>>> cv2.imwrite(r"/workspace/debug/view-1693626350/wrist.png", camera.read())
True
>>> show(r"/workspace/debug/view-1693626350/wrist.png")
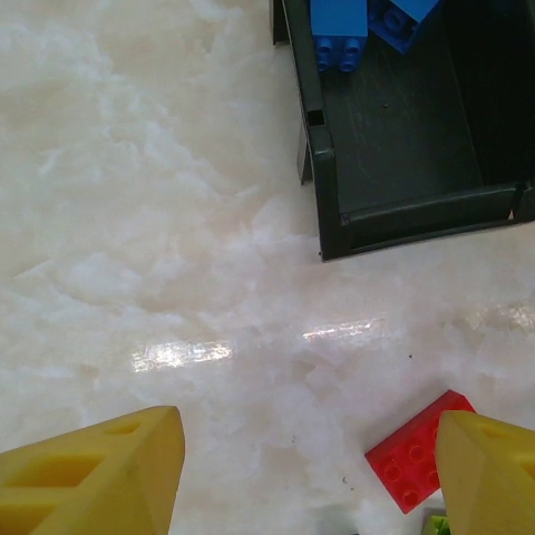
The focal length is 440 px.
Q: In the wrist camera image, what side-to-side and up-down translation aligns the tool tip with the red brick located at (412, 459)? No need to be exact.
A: 2 inches to the right, 5 inches down
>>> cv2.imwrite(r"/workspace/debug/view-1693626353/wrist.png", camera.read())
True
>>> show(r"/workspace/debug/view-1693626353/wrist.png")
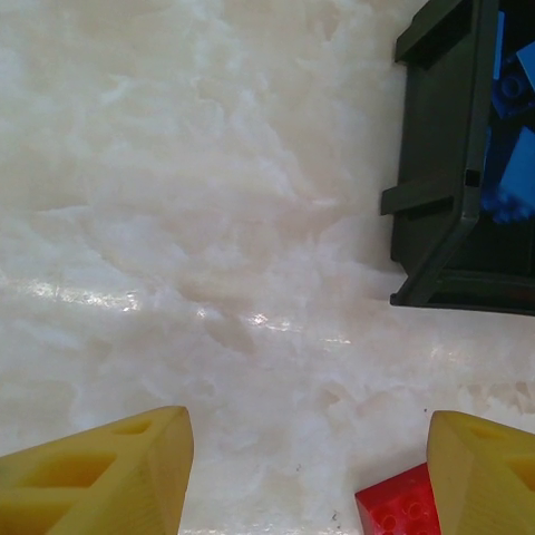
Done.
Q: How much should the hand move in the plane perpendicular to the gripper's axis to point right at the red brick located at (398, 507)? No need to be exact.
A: 2 inches to the right, 6 inches down
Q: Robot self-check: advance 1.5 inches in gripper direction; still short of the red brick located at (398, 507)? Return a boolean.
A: true
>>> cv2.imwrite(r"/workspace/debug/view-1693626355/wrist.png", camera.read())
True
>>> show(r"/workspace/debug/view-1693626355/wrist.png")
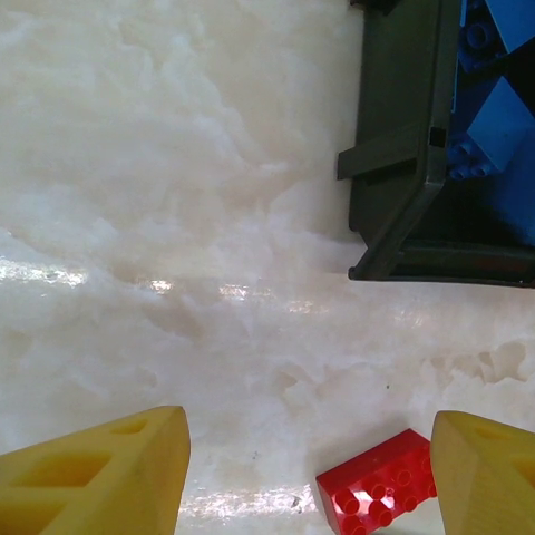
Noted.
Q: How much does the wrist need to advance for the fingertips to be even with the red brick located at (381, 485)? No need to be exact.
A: 3 inches
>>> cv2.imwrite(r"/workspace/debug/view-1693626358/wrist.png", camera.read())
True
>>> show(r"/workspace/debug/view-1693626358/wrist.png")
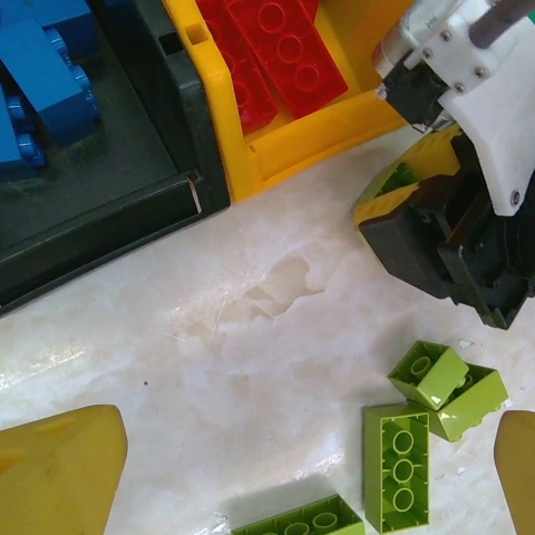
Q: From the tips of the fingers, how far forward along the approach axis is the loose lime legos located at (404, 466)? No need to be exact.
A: 4 inches
